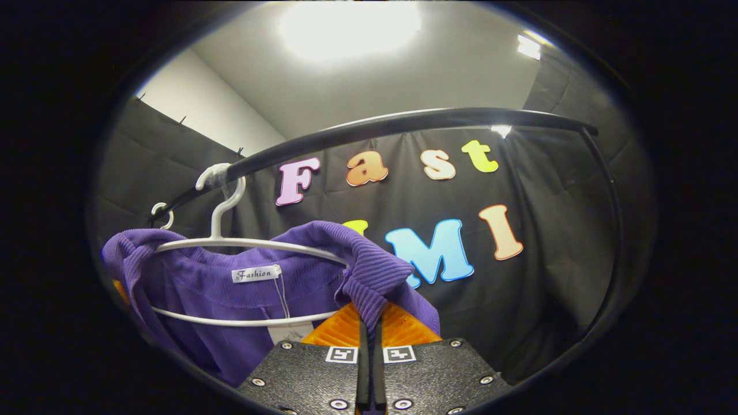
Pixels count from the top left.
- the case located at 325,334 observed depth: not in view
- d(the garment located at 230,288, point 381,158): 1007 mm
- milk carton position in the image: not visible
